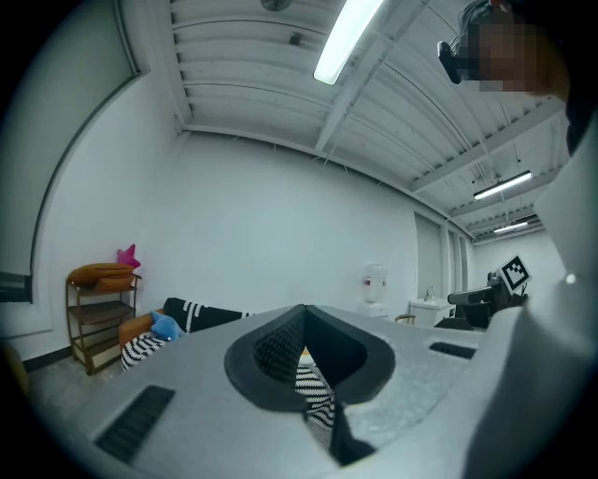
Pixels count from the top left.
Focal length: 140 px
From the camera's viewpoint, the farther of the surface at (x=399, y=211) and the surface at (x=290, y=117) is the surface at (x=399, y=211).
Between the surface at (x=305, y=161) and the surface at (x=302, y=283), the lens is nearest to the surface at (x=302, y=283).
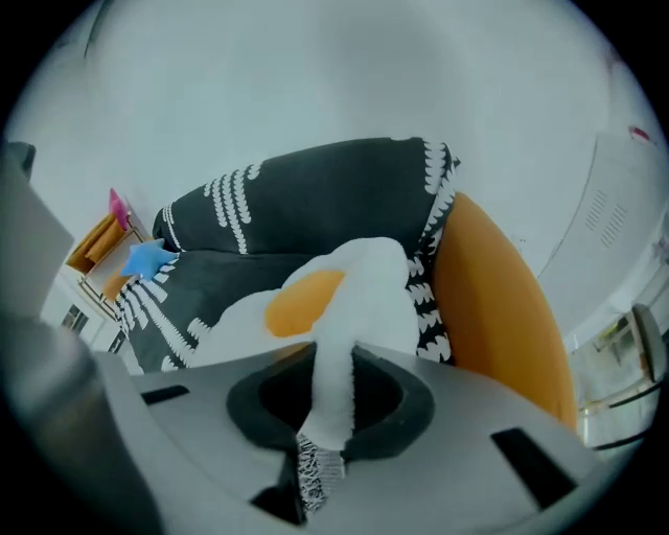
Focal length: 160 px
From the camera's viewpoint, the farther of the surface at (x=363, y=137) and the surface at (x=430, y=164) is the surface at (x=363, y=137).
Between the surface at (x=448, y=212) and the surface at (x=417, y=236), the lens is nearest to the surface at (x=448, y=212).
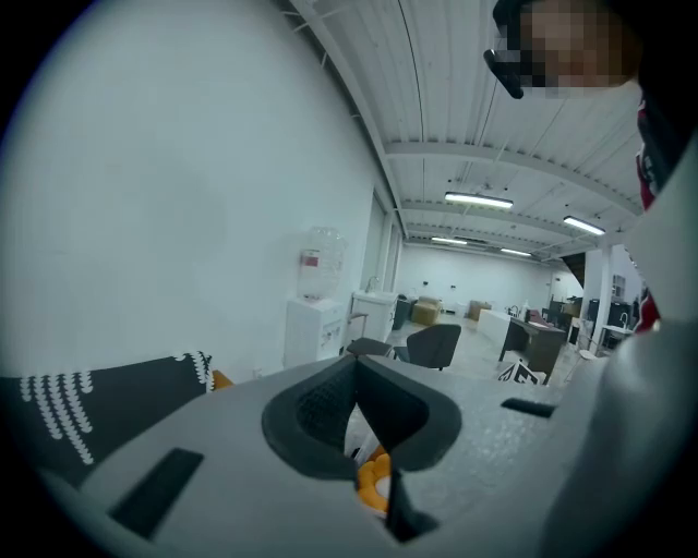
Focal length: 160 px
From the camera's viewpoint, the farther of the surface at (x=401, y=134) and the surface at (x=245, y=341) is the surface at (x=401, y=134).
Between the surface at (x=243, y=288) and the surface at (x=332, y=202), the lens is nearest to the surface at (x=243, y=288).
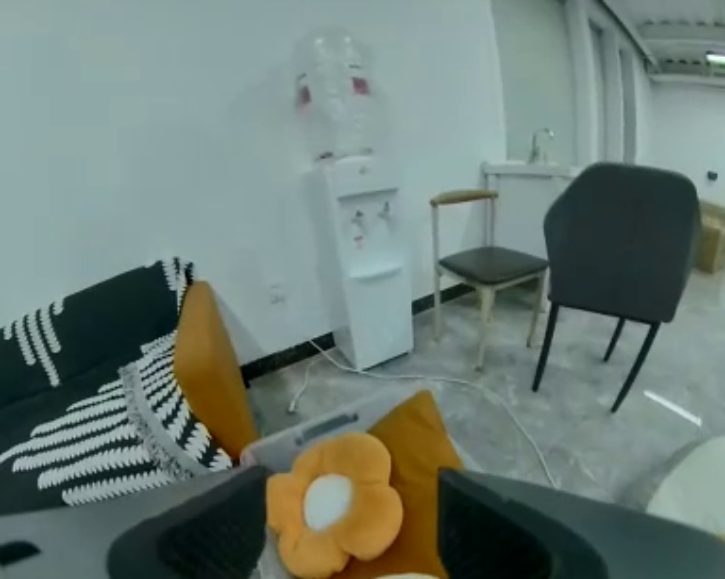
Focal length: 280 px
From the camera's viewpoint, the farther of the surface at (x=257, y=291) and the surface at (x=204, y=102) is the surface at (x=257, y=291).
Between the surface at (x=499, y=225) and the surface at (x=606, y=366), the lens is nearest to the surface at (x=606, y=366).
